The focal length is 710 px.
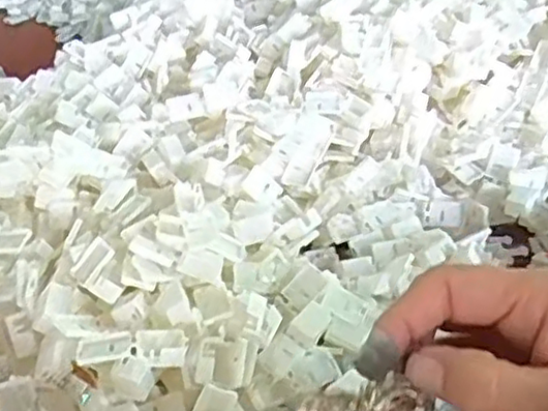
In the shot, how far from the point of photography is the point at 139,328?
0.391m

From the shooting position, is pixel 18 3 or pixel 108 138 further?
pixel 18 3

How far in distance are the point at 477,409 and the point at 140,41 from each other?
493 mm

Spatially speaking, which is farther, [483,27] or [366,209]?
[483,27]

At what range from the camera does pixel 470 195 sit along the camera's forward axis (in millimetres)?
543

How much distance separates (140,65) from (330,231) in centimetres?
23.8

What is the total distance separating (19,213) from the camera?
0.502m

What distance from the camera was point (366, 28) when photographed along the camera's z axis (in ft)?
1.883

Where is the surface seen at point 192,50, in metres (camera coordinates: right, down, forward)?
(-0.076, -0.146, 0.666)

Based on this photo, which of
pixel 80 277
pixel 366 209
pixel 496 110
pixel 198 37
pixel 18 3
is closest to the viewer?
pixel 80 277

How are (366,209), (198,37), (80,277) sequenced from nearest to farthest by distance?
(80,277) < (366,209) < (198,37)

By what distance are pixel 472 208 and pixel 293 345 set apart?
0.630ft

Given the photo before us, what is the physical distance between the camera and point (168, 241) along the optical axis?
1.389 feet

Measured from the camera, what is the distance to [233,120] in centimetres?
52.9

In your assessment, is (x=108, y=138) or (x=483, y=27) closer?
(x=108, y=138)

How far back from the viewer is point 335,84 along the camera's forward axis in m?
0.554

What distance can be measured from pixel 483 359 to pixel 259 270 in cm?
22.3

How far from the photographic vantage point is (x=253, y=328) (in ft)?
1.315

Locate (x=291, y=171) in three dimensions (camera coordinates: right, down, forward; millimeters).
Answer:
(12, -24, 506)

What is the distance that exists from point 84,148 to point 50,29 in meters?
0.443

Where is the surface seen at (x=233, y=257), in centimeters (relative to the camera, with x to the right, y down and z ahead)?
(-2.5, 3.2, 43.7)

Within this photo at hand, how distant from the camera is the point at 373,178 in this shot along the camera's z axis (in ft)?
1.697

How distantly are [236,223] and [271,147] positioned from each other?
0.076 m
